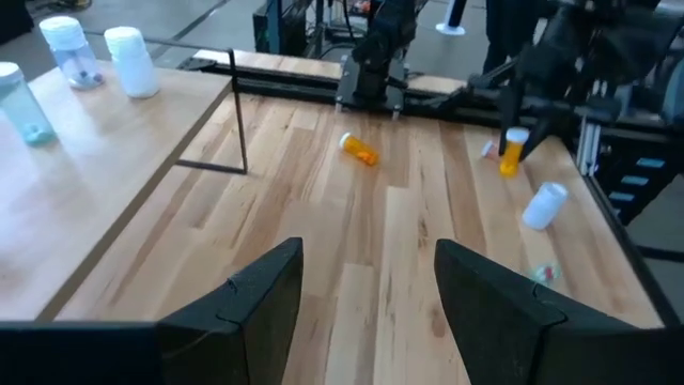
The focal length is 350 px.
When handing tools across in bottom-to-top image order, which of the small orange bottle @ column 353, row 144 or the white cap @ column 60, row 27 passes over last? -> the white cap
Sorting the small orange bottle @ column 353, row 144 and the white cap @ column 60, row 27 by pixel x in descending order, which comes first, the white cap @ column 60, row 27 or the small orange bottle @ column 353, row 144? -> the small orange bottle
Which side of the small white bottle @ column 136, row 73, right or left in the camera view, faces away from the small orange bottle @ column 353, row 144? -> left
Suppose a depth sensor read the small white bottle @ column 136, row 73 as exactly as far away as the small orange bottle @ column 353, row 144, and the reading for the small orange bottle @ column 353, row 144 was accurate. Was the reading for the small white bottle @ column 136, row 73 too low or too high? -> too high
